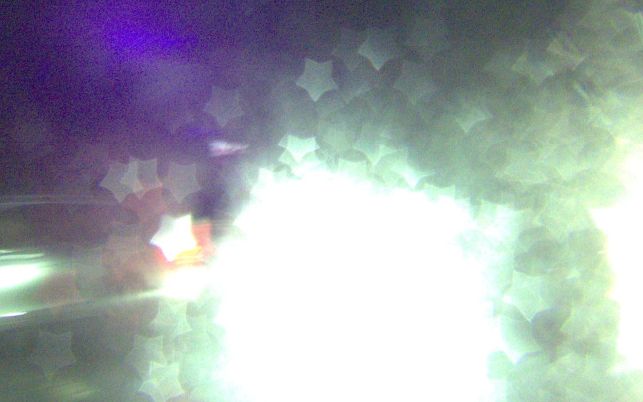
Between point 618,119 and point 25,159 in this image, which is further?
point 618,119

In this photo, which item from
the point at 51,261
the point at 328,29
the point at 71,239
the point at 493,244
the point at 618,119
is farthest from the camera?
the point at 618,119

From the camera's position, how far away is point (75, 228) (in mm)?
5732

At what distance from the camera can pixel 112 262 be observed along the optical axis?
5734mm

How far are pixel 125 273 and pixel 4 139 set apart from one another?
28853 mm

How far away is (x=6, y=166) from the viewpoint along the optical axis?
27.5 meters

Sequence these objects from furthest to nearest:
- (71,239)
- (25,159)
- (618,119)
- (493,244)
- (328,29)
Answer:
(618,119) → (25,159) → (71,239) → (493,244) → (328,29)

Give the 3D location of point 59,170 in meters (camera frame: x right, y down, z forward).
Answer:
(-14.54, -1.63, 29.92)

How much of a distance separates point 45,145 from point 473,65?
49.8 metres

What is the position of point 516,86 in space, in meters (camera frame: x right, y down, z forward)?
(21.38, -12.25, 65.68)

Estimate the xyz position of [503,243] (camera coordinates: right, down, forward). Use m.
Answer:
(1.23, 0.28, 4.05)

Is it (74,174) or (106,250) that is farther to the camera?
(74,174)

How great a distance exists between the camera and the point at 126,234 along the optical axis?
237 inches

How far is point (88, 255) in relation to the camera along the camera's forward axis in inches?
218

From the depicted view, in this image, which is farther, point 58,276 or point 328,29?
point 58,276

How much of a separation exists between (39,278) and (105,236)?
81cm

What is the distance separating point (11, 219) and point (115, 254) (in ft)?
3.71

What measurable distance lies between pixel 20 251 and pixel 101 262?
33.7 inches

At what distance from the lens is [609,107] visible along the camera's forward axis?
83.1 metres

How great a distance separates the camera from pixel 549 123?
63.4 m

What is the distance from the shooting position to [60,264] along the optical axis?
17.5 feet

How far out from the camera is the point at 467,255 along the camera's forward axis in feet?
15.4

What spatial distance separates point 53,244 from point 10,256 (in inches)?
16.8
